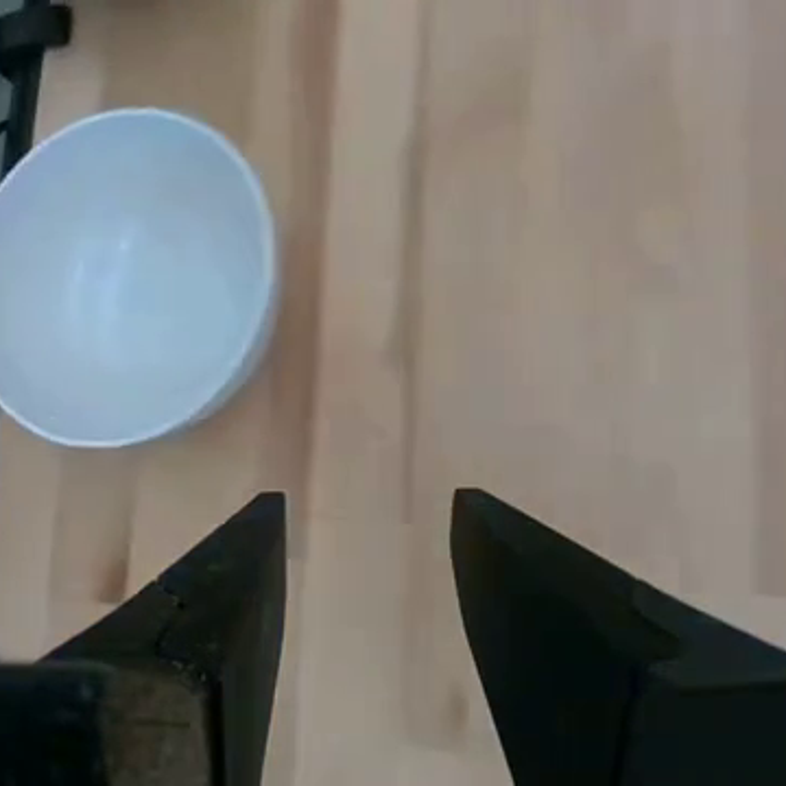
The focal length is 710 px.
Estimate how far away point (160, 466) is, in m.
0.366
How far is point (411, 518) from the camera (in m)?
0.323
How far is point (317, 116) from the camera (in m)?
0.367
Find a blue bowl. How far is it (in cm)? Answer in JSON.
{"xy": [116, 278], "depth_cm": 36.3}
